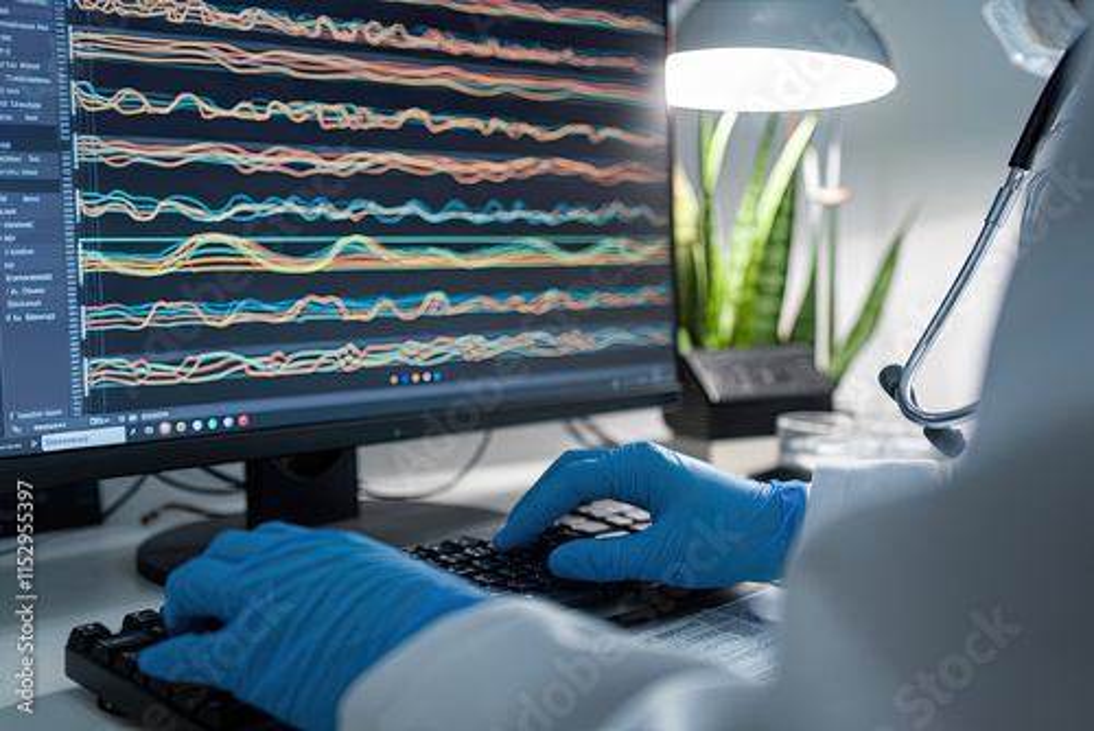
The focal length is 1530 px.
The spot at pixel (559, 364) from the plant pot at (745, 390), distance in centimetres? Number only.
=> 25.0
Distance from camera to the spot at pixel (130, 204): does it exceed 45 centimetres? Return a boolean.
=> true
What's the distance between the blue latex glove at (679, 511) and the black keyboard at (534, 561) in centimetres? Number only.
=> 8.9
Can you estimate how far the spot at pixel (73, 60) is from the monitor stand at (316, 506) in centimetres? Number only.
=> 33.1
What's the spatial distance between the spot at pixel (887, 546) and the spot at pixel (130, 204) in centimetres? Number only.
=> 47.9
distance from camera to the monitor stand in centimetres? Number only.
=> 102.3
Which is at a greater distance from the camera, the black keyboard at (534, 561) or the plant pot?
=> plant pot
